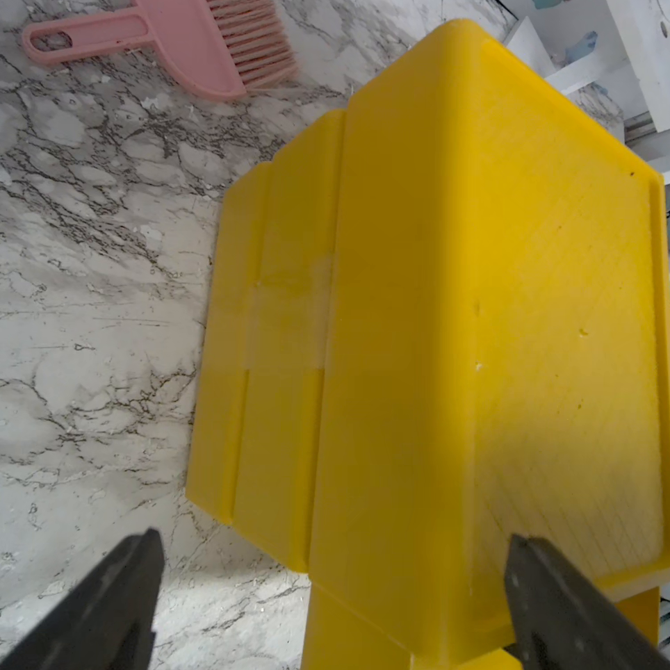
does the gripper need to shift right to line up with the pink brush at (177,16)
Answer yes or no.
no
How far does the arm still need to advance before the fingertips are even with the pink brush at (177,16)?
About 0.320m.
